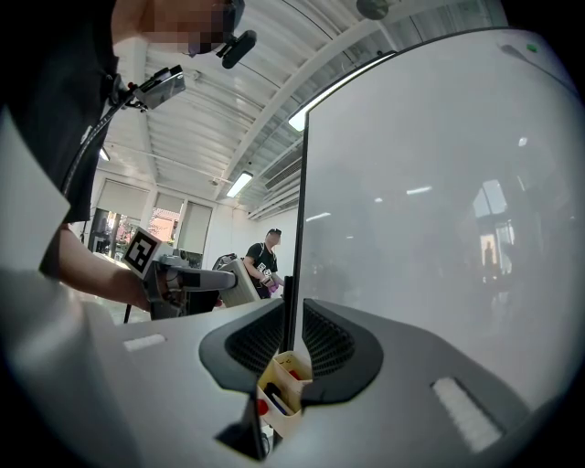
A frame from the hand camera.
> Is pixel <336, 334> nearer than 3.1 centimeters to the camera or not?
No
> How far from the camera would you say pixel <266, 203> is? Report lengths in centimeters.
I'd estimate 327.9 centimeters.
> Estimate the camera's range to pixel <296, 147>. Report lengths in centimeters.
Depth: 182.7 centimeters.
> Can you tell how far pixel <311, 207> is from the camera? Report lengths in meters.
Close to 0.308 meters.
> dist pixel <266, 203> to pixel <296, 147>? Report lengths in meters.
Close to 1.697 meters.
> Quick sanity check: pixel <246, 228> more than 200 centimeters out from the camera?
Yes
